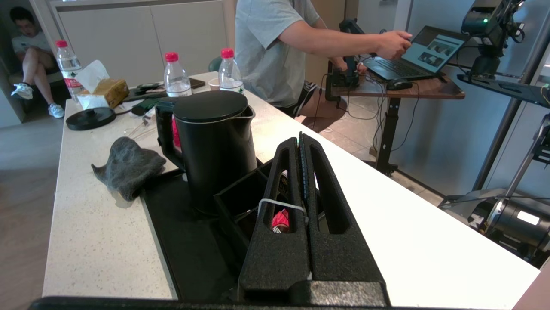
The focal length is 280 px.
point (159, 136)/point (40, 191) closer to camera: point (159, 136)
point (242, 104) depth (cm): 43.4
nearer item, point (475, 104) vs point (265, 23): point (265, 23)
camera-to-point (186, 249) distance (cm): 43.2
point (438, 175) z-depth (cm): 162.6
